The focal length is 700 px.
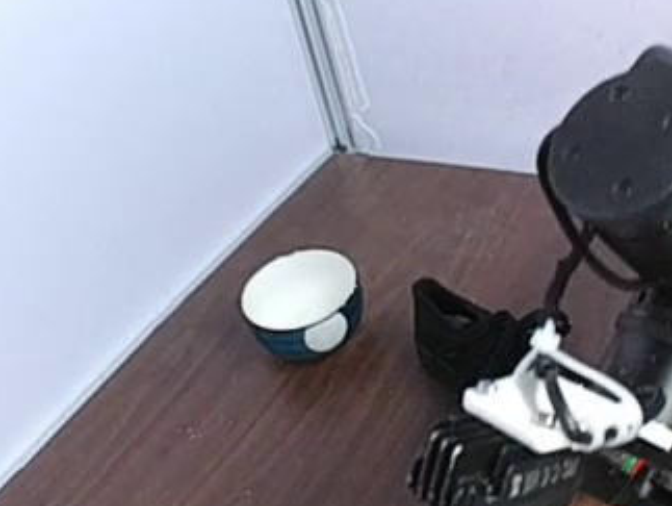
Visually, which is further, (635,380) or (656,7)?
(656,7)

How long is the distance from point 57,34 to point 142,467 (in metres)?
0.43

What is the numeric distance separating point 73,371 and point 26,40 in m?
0.35

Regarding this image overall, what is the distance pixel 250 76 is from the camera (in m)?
0.88

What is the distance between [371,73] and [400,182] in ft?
0.63

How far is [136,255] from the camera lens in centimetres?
77.1

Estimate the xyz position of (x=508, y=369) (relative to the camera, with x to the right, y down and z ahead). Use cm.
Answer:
(12.9, 8.8, 50.9)

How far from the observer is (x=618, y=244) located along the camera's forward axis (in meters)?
0.22

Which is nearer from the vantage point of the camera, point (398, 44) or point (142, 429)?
point (142, 429)

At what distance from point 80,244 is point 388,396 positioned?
1.180ft

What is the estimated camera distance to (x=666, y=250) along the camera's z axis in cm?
21.2

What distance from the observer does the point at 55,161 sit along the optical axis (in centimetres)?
67.1

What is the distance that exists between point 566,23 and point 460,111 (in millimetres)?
212

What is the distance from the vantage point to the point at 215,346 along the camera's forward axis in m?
0.71

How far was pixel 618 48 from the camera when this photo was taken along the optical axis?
0.73m

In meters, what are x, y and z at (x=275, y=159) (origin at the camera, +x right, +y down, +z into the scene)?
(-0.082, -0.126, 0.937)

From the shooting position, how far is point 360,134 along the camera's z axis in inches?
41.09

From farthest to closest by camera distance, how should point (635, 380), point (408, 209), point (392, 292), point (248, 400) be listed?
1. point (408, 209)
2. point (392, 292)
3. point (248, 400)
4. point (635, 380)

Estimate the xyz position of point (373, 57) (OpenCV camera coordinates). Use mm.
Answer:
(51, -273, 950)

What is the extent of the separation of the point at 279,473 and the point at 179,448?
0.351 feet

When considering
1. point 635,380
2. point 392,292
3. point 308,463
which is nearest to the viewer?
point 635,380

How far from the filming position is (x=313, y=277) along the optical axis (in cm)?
65.1

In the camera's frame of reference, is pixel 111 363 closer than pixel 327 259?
No
